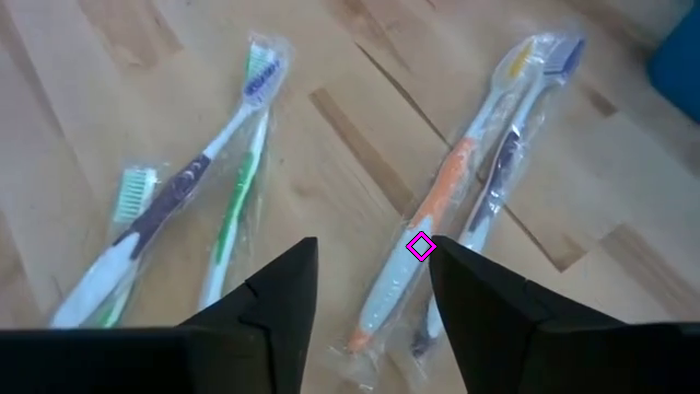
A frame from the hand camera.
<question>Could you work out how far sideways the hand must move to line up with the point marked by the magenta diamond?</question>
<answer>24 millimetres right</answer>
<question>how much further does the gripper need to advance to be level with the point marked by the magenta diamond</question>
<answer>55 millimetres</answer>
